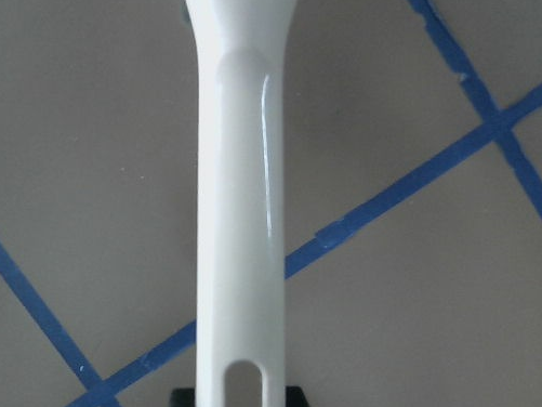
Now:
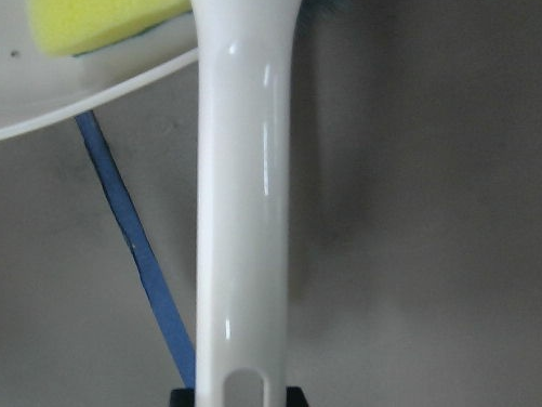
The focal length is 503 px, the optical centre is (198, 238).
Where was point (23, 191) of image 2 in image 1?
out of view
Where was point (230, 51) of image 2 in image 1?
moved
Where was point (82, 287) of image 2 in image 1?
out of view
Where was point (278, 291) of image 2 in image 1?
moved
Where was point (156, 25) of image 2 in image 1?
out of view
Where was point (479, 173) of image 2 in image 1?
out of view
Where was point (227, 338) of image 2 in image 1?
moved
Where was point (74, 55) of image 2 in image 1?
out of view
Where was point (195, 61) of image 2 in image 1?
out of view
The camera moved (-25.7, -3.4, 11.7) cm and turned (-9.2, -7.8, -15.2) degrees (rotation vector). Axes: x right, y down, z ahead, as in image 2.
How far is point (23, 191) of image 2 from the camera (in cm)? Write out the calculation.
Same point in image 1: out of view, so can't triangulate
Estimated depth ~ 20.1 cm
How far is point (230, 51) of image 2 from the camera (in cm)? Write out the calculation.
Same point in image 1: it moved, so can't triangulate
Estimated depth ~ 12.1 cm
